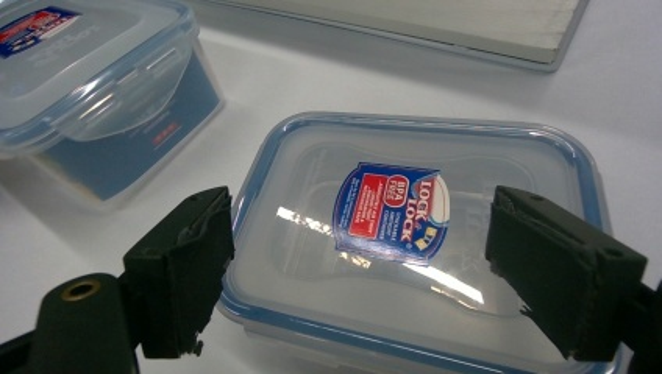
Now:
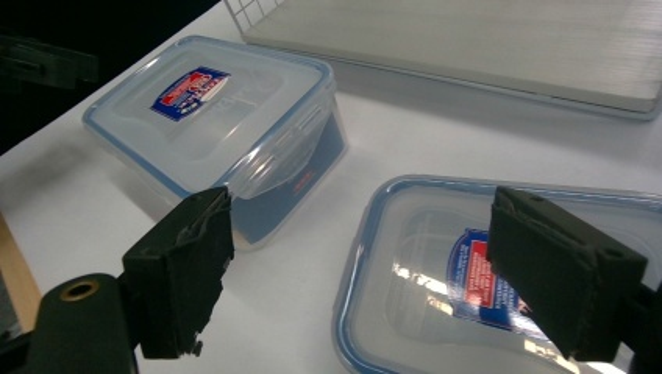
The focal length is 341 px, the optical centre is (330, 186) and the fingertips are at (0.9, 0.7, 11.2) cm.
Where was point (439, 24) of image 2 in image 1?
out of view
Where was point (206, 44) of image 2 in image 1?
out of view
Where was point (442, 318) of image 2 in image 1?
[325, 253]
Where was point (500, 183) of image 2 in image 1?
[401, 117]
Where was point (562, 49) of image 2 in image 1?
[477, 1]
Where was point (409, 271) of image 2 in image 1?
[296, 210]
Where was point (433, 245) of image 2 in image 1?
[324, 182]
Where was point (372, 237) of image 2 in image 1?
[262, 180]
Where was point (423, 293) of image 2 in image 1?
[308, 230]
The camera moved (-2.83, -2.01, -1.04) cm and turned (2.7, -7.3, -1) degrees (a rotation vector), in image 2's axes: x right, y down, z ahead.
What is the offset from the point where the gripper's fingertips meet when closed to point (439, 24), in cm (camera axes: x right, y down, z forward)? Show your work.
Same point in image 1: out of view, so can't triangulate
Depth by eye ≈ 30.2 cm
Right of the camera ≈ 9.7 cm
Down from the camera ≈ -14.6 cm
Offset = (right, down, depth) - fingertips = (9.7, -14.6, 30.2) - (0.9, 0.7, 11.2) = (8.8, -15.3, 19.0) cm
Between the fingers? no
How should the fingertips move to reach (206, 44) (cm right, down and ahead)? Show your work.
Same point in image 1: out of view, so can't triangulate
Depth by eye ≈ 28.0 cm
Right of the camera = (x - centre x) · depth / focal length = (206 - 330) · 28.0 / 341 = -10.2 cm
Down from the camera = (y - centre y) · depth / focal length = (44 - 186) · 28.0 / 341 = -11.7 cm
Offset = (right, down, depth) - fingertips = (-10.2, -11.7, 28.0) - (0.9, 0.7, 11.2) = (-11.1, -12.4, 16.8) cm
Between the fingers? no
